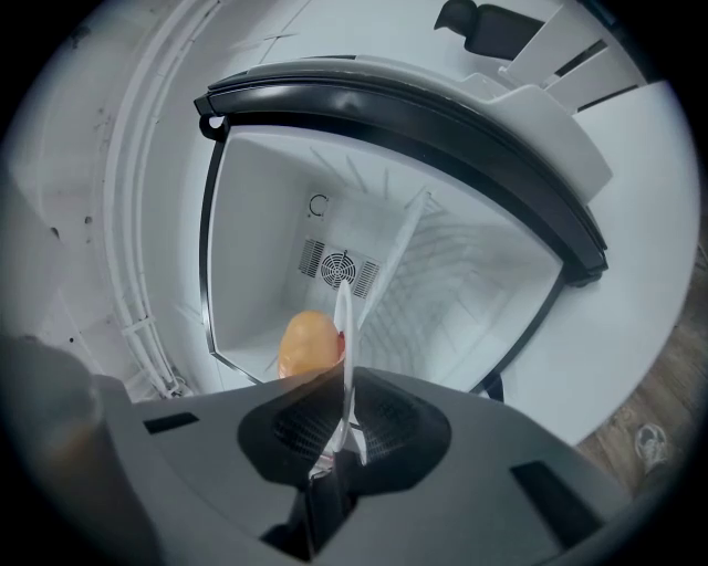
in the picture how much farther away the spot at pixel x=291, y=209 is than the food seen at x=309, y=342
Answer in a sentence. The spot at pixel x=291, y=209 is more remote from the camera than the food seen at x=309, y=342 by 17.4 cm.
What's the distance from my viewpoint to the spot at pixel x=420, y=167? Answer in a sentence. Measured from the camera, the spot at pixel x=420, y=167 is 11.8 cm away.
The spot at pixel x=374, y=174 or the spot at pixel x=456, y=223, which one's closer? Answer in a sentence. Of the spot at pixel x=456, y=223 and the spot at pixel x=374, y=174, the camera is closer to the spot at pixel x=374, y=174.
Which of the two, the spot at pixel x=461, y=299 or the spot at pixel x=376, y=271, is further from the camera? Answer in a sentence. Between the spot at pixel x=461, y=299 and the spot at pixel x=376, y=271, the greater distance from the camera belongs to the spot at pixel x=376, y=271.
i need the depth for the spot at pixel x=271, y=143
Answer in a sentence. The spot at pixel x=271, y=143 sits 14.9 cm from the camera.
Compute the norm of the vector from the spot at pixel x=420, y=167 to the food seen at x=309, y=342. Answer in a sentence. Measured point to point, the spot at pixel x=420, y=167 and the food seen at x=309, y=342 are 18.2 cm apart.
So how far is the spot at pixel x=271, y=143 from the spot at pixel x=374, y=174? Answer in a sentence. The spot at pixel x=271, y=143 and the spot at pixel x=374, y=174 are 12.6 cm apart.
